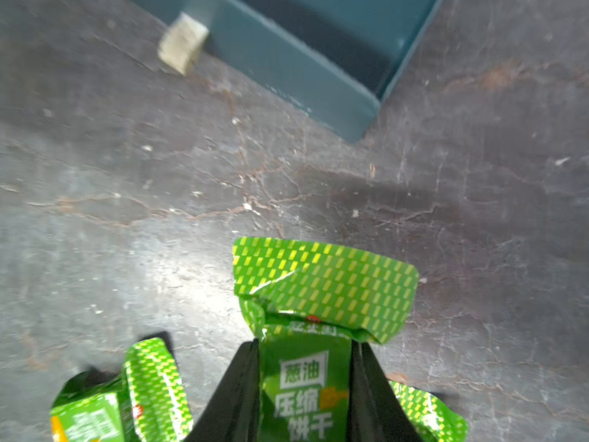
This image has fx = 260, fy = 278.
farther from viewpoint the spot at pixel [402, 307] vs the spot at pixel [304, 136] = spot at pixel [304, 136]
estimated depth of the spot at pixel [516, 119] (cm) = 14.0
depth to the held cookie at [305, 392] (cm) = 7.7
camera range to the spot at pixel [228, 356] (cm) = 16.3
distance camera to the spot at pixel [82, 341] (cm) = 17.3
